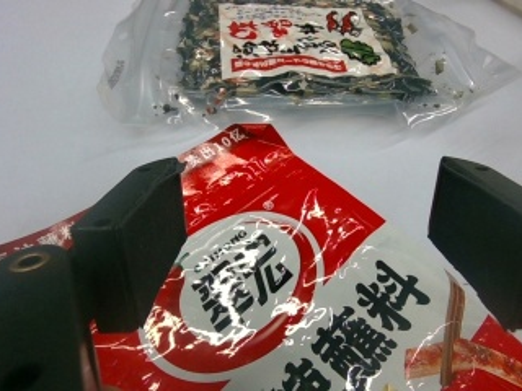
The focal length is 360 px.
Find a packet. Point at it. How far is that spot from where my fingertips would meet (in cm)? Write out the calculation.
Where the fingertips would meet: at (301, 180), depth ≈ 10.8 cm
Packet: at (255, 57), depth ≈ 23.9 cm
Ahead = object depth - fingertip depth = 23.9 - 10.8 = 13.1 cm
Right of the fingertips ≈ -2.5 cm
Down from the fingertips ≈ -8.9 cm
Distance = sqrt(ahead^2 + right^2 + down^2) = sqrt(13.1^2 + (-2.5)^2 + (-8.9)^2) = 16.0 cm
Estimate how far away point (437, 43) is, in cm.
27.2
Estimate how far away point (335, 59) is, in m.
0.245
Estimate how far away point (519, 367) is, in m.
0.131
